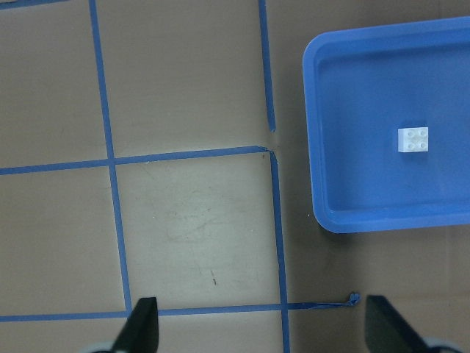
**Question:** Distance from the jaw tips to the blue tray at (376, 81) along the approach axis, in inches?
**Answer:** 13.0

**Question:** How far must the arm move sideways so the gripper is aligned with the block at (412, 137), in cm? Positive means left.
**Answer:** -22.4

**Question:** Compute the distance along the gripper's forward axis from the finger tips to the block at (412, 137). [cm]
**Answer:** 30.7

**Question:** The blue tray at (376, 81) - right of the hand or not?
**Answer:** Yep

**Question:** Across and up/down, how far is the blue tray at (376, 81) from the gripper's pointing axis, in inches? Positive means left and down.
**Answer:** [-7.1, -6.2]

